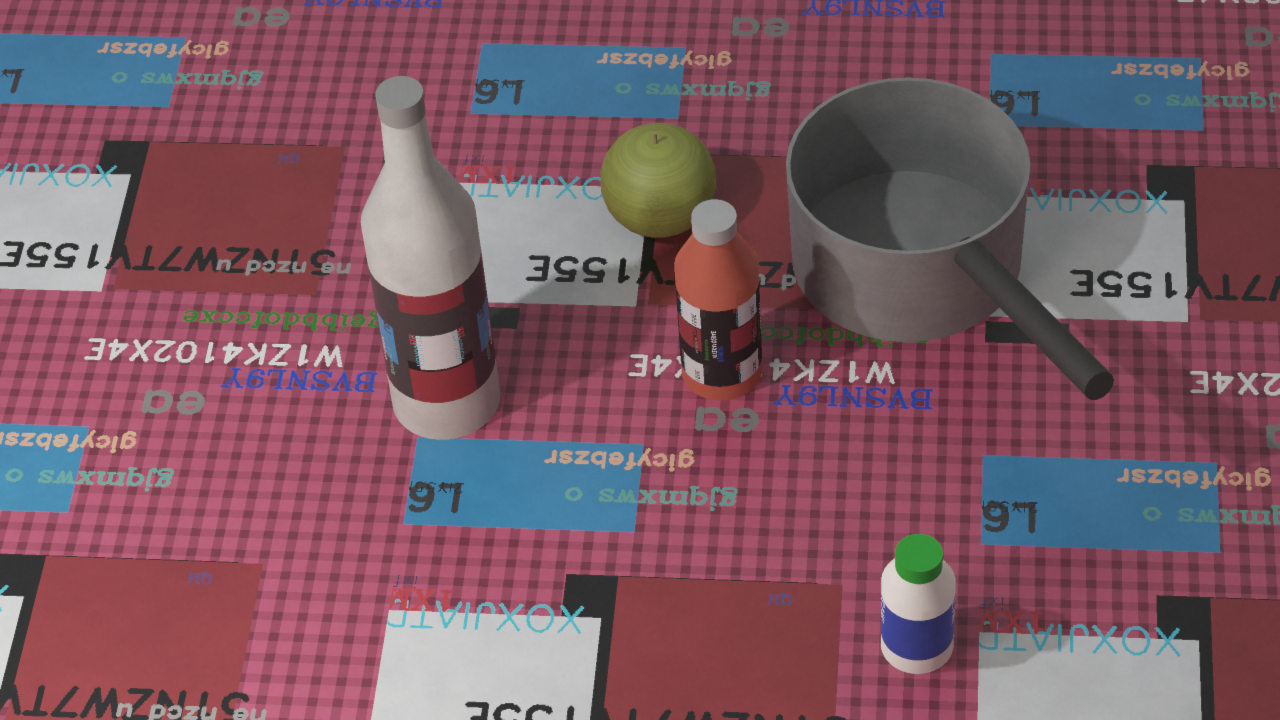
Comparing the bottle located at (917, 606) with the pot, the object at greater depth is the pot.
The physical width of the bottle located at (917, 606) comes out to 0.05m.
